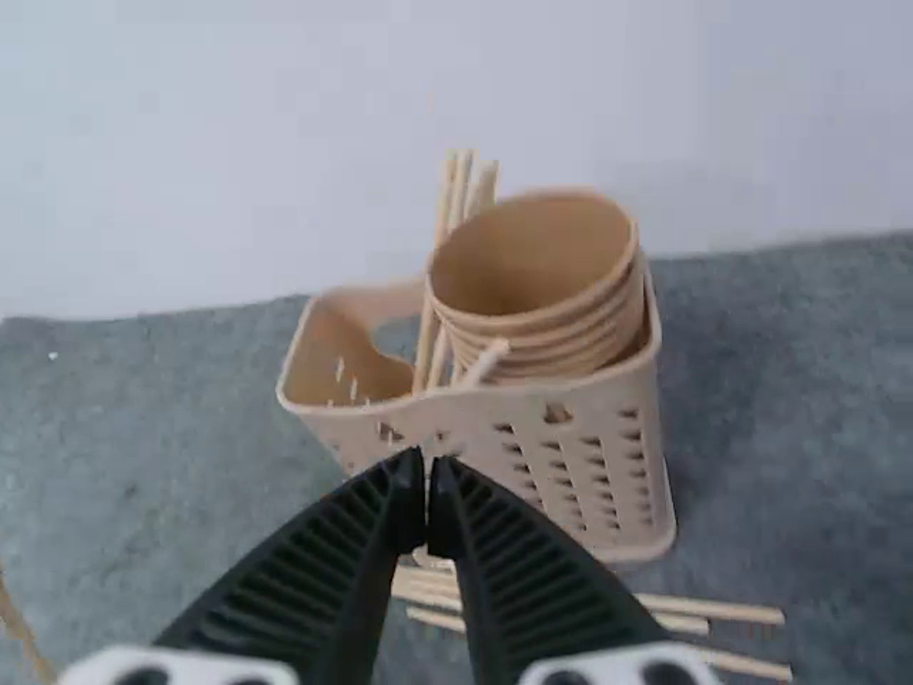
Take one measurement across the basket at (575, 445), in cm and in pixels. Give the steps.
True size ≈ 13.6 cm
Edges: (308, 427), (657, 414)
Apparent size = √((657 - 308)² + (427 - 414)²) = 349 px
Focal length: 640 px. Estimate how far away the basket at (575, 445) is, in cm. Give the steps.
Distance = focal length · true size / apparent size = 640 · 13.6 / 349 = 24.9 cm
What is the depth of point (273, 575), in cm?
9.1
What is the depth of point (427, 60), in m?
0.413
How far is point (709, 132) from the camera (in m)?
0.416
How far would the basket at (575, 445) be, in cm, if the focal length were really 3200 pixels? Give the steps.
Distance = focal length · true size / apparent size = 3200 · 13.6 / 349 = 124.7 cm
